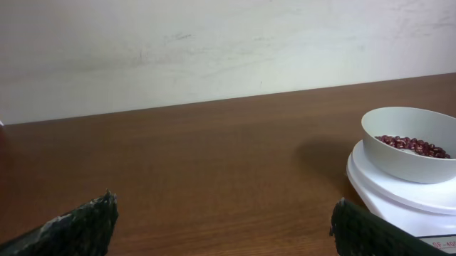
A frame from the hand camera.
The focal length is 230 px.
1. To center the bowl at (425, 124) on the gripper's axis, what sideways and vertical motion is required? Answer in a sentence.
You'd move 270 mm right and 62 mm down.
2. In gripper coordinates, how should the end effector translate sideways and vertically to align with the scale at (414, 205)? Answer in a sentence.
It's 204 mm right and 113 mm down.
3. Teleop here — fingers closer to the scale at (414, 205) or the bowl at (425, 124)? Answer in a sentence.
Closest is the scale.
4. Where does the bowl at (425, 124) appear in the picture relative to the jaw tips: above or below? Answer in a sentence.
The bowl at (425, 124) appears above the jaw tips in the picture.
